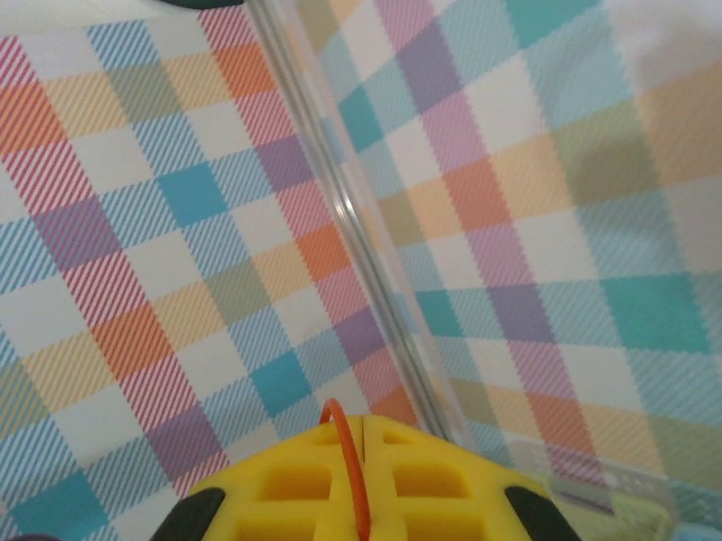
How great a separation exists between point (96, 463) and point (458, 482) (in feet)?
2.330

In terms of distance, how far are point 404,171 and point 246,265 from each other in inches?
11.93

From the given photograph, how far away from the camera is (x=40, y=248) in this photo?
1.992 ft

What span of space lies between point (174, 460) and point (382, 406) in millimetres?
380

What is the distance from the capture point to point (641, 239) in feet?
1.453

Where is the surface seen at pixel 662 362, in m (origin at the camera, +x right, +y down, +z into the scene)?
(0.332, 0.098, 0.475)

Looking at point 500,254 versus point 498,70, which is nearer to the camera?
point 498,70

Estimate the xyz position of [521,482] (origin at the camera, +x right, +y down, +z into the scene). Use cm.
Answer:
(2.4, 3.1, 6.4)

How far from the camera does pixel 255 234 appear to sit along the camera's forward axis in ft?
2.491

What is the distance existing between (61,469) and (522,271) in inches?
26.67

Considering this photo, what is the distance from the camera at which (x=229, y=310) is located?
727 mm

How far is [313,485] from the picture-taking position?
0.233ft

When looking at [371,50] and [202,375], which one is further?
[202,375]

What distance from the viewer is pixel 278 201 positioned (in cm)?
78.4

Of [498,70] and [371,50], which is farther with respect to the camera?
[371,50]

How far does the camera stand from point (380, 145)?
28.06 inches

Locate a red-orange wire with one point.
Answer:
(360, 485)

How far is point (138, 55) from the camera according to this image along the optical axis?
689mm
